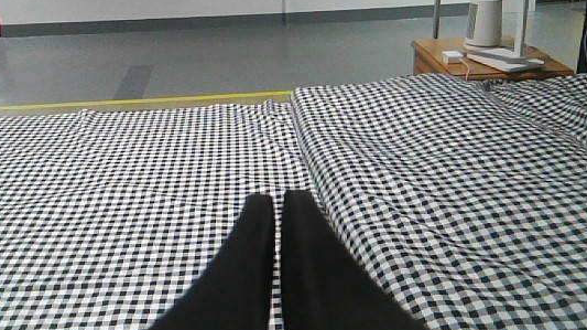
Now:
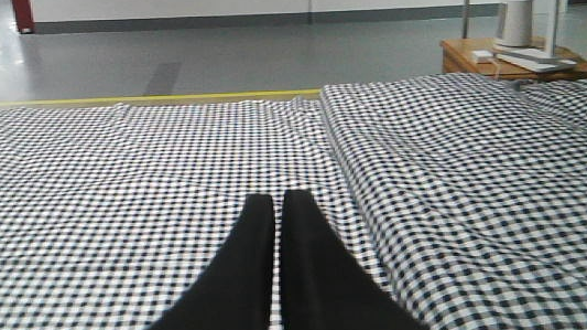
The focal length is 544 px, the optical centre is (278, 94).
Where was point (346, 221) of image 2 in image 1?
hidden
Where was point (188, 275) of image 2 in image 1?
[151, 291]
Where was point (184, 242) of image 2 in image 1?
[147, 255]
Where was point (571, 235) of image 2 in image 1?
[539, 239]
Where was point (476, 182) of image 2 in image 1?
[445, 186]
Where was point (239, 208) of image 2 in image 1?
[208, 216]
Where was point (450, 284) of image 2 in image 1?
[419, 294]
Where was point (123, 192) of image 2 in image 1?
[85, 204]
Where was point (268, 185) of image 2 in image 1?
[237, 193]
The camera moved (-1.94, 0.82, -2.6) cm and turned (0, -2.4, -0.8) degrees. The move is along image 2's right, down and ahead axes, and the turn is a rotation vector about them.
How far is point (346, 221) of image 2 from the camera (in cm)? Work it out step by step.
Same point in image 1: hidden, so can't triangulate
Depth by eye ≈ 96.9 cm
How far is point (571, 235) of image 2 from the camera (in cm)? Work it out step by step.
Same point in image 1: (539, 239)
Lens distortion: small
Corrected for the turn = (539, 239) rotated by (0, 2.4, 0.8) degrees = (566, 246)
Shift in y = 246 − 235 = 11 px
Pixels from centre = 246 − 94 = 152 px
Depth = (focal length × move down − pixels from centre × move ahead) / shift = (544 × 0.82 − 152 × (-2.6)) / 11 = (446.08 − (-395.2)) / 11 = 841.28 / 11 = 76.5 cm
